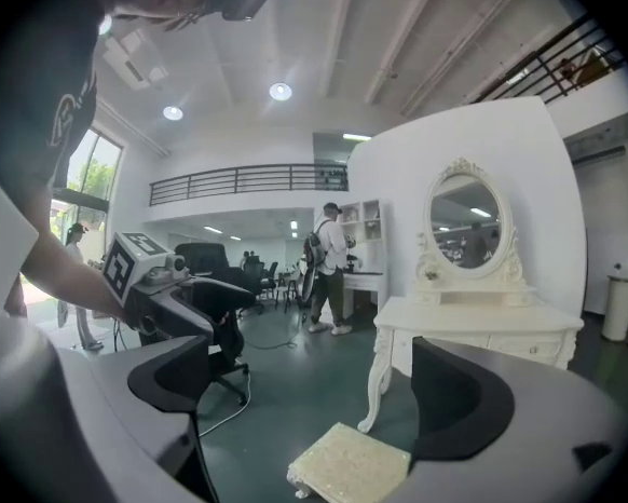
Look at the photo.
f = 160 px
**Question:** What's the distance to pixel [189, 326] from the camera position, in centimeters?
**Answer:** Approximately 12.6 cm.

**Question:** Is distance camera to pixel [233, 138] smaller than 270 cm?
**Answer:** No.

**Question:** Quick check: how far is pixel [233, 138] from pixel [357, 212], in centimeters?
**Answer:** I'd say 455.0 cm.

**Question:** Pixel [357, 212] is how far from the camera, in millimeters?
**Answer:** Pixel [357, 212] sits about 2631 mm away.

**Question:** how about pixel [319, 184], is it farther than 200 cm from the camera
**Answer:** Yes.

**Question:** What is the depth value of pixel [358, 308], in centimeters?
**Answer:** 301.8 cm from the camera.

